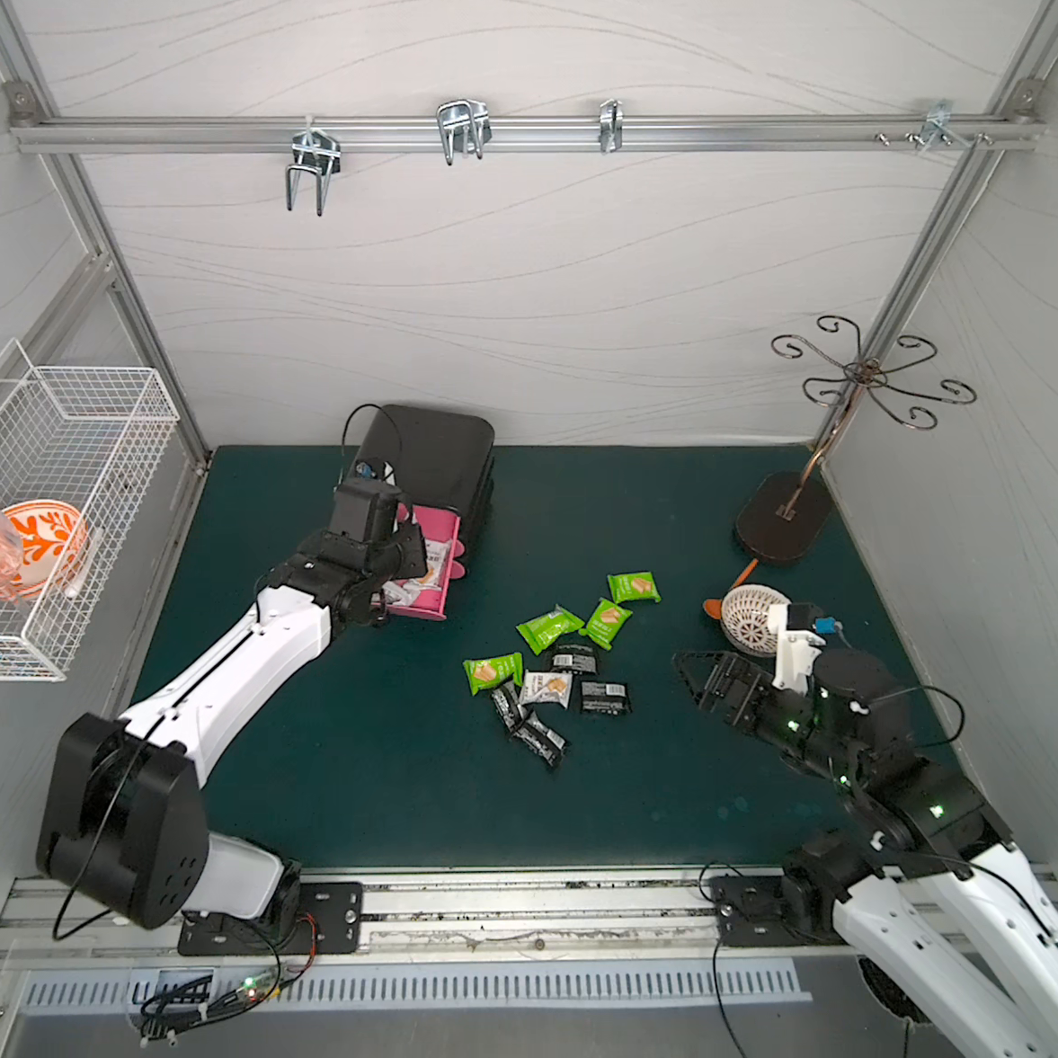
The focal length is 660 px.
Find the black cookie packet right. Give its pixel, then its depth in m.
(606, 697), 0.914 m
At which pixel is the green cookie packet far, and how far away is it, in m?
(627, 587), 1.036 m
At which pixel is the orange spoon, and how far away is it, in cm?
(712, 608), 100.5 cm
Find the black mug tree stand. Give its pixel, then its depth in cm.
(786, 518), 112.3 cm
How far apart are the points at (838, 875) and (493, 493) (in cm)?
71.1
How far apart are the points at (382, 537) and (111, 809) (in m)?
0.329
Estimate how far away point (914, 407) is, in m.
0.820
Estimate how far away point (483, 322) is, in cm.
109.2
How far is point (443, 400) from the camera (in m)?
1.204
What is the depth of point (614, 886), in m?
0.786
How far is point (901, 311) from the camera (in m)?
1.029
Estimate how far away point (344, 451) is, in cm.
65.6
